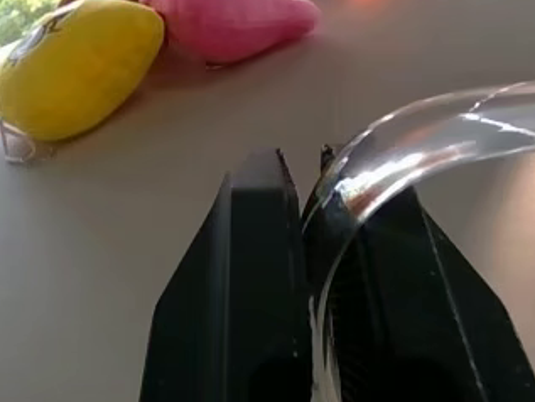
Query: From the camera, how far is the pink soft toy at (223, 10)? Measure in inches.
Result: 13.9
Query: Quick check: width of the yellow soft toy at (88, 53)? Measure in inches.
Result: 2.2
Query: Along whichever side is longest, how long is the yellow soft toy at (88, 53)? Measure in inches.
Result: 3.3
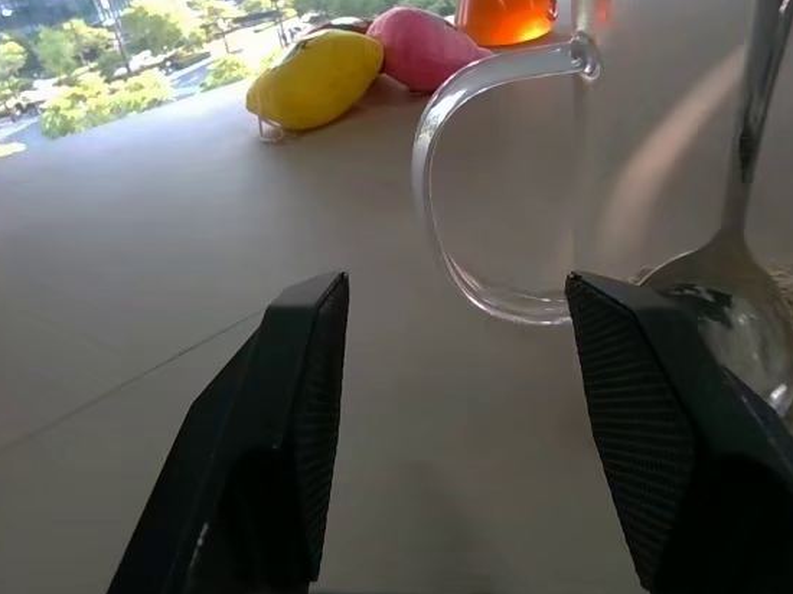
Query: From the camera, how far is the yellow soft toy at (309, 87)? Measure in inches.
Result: 14.0
